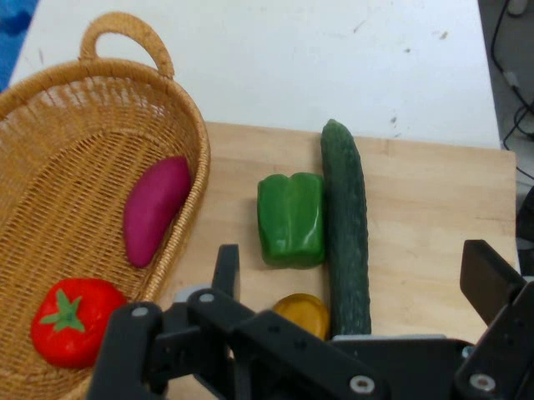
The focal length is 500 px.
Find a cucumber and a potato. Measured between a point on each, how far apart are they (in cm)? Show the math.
Cucumber: pixel (347, 229), depth ≈ 45.0 cm
Potato: pixel (302, 313), depth ≈ 42.0 cm
Offset across the image ≈ 8.0 cm
Depth offset = 45.0 - 42.0 = 3.0 cm
Straight-line distance = √(offset across the image² + depth offset²) = √(8.0² + 3.0²) = 8.5 cm
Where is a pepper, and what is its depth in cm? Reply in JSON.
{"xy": [290, 219], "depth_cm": 44.3}
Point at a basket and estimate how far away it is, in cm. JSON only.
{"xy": [49, 142], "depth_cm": 57.0}
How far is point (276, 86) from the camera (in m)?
0.608
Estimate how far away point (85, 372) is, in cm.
45.3
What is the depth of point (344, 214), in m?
0.456
